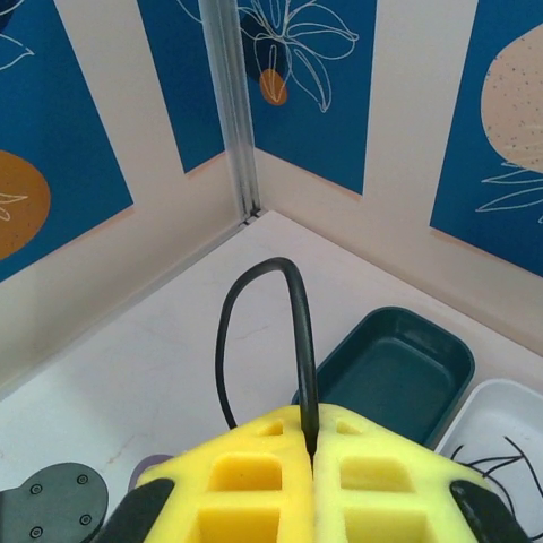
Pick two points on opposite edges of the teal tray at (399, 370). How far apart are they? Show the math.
Physical size ≈ 17.5 cm
Edge pixels: (340, 342), (453, 404)
Size in pixels = √((453 − 340)² + (404 − 342)²) = 129 px
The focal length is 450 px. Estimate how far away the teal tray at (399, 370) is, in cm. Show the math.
Depth = focal length × physical size ÷ size in pixels = 450 × 17.5 ÷ 129 = 61.0 cm
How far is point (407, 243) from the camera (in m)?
0.728
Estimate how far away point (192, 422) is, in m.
0.604
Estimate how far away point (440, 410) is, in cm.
60.2
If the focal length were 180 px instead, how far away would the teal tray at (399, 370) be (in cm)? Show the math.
Depth = focal length × physical size ÷ size in pixels = 180 × 17.5 ÷ 129 = 24.4 cm
